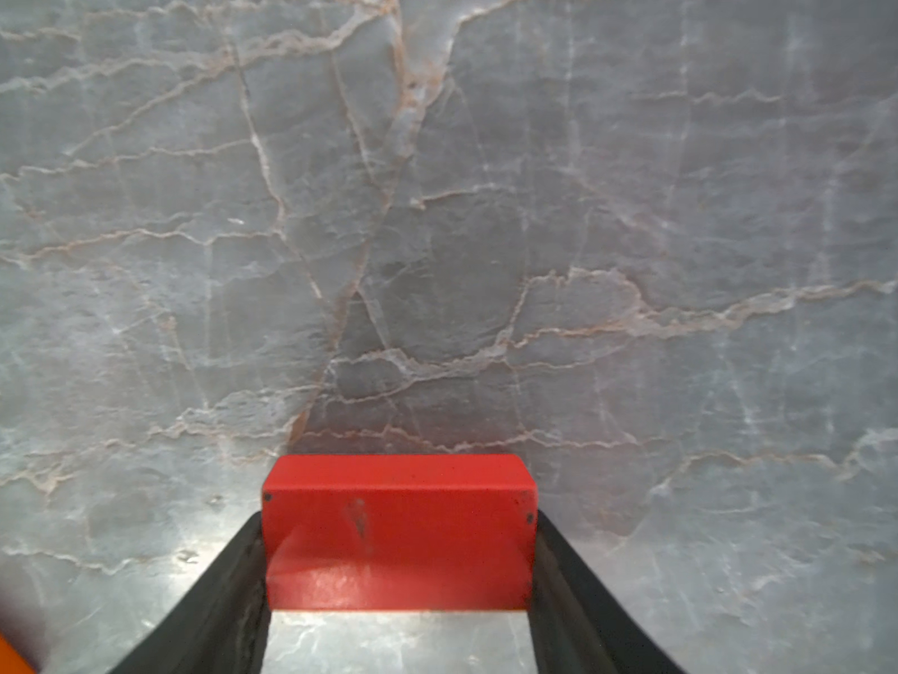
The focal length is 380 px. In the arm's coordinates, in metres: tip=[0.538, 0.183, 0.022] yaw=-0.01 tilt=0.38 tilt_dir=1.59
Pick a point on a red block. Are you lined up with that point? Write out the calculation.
Red block: at (400, 532)
Where the gripper would land: (403, 541)
Error right in the picture ≈ 0.000 m
Error up in the picture ≈ 0.010 m
Picture right, in the arm's axes = (cos(yaw), sin(yaw)) = (cos(-0.01), sin(-0.01)) = (1.000, -0.010)
Picture up, in the arm's axes = (-sin(yaw), cos(yaw)) = (0.010, 1.000)
Move = error right * picture right + error up * picture up = 0.000 * (1.000, -0.010) + 0.010 * (0.010, 1.000) = (0.000, 0.010) m
New position = tip + move = (0.538, 0.183) + (0.000, 0.010) = (0.538, 0.193) m
Length of the move = sqrt(0.000^2 + 0.010^2) = 0.010 m
Lined up (within 0.02 m)? 0.010 < 0.02, so yes
